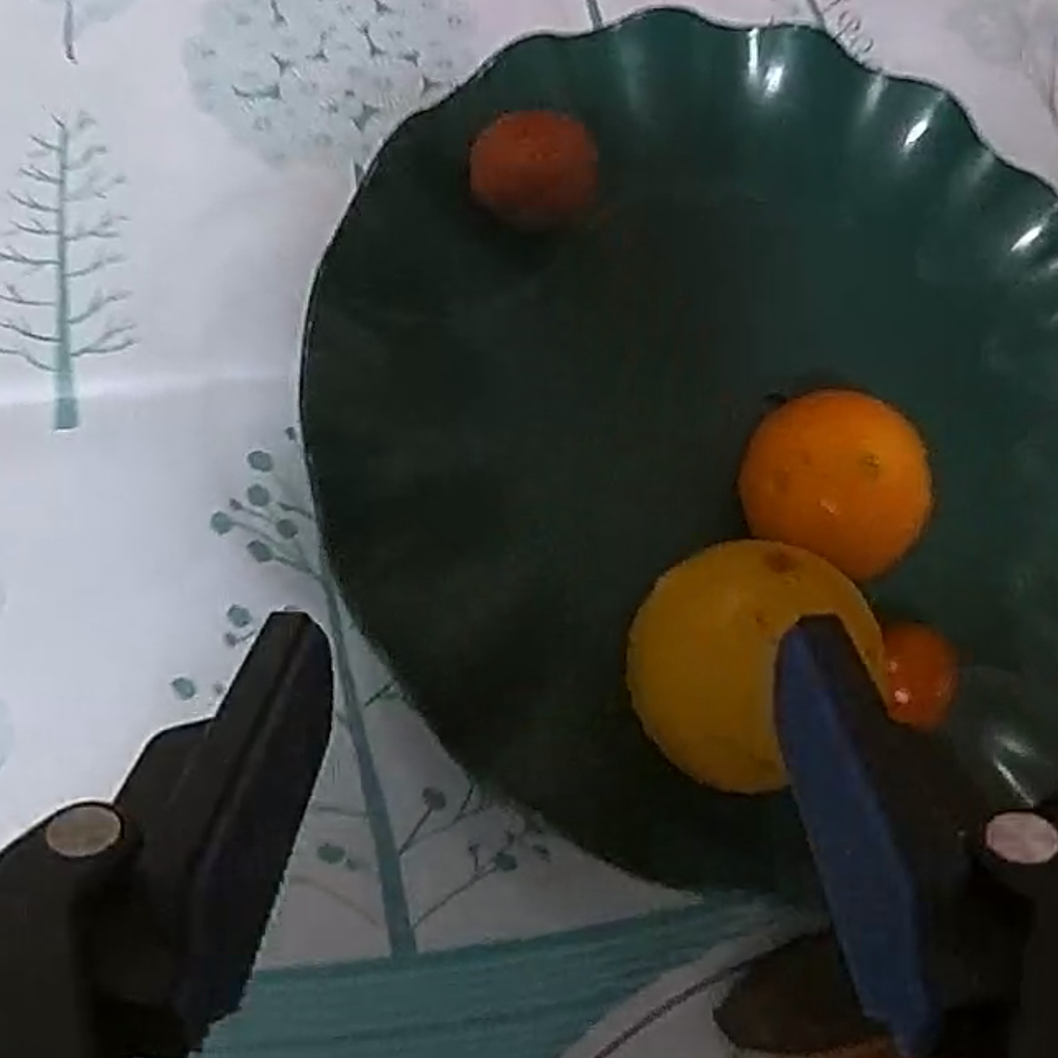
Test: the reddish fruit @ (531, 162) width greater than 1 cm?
yes
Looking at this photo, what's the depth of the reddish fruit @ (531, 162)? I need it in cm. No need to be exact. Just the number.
25
